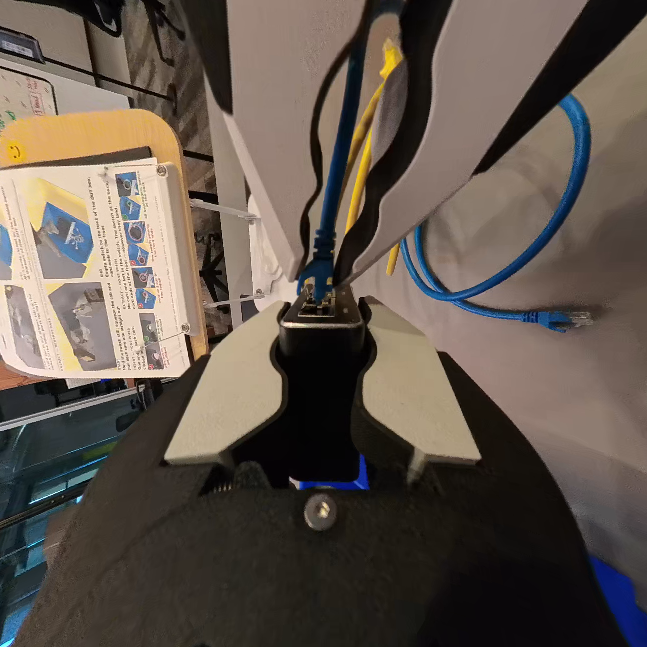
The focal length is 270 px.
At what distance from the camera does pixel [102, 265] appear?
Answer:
0.364 m.
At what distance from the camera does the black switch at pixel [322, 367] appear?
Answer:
0.090 m.
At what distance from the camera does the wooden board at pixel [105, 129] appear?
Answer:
0.331 m.
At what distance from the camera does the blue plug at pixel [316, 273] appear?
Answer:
0.106 m.
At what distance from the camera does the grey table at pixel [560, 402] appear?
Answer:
0.216 m.
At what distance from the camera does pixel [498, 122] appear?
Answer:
0.065 m.
